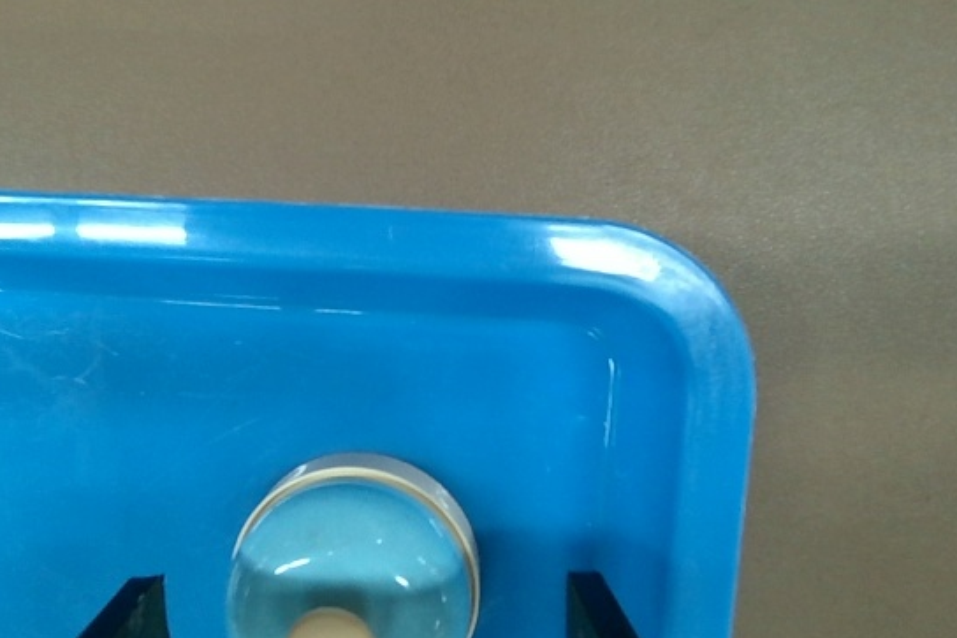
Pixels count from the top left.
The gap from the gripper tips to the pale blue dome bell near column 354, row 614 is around 0.8 in.
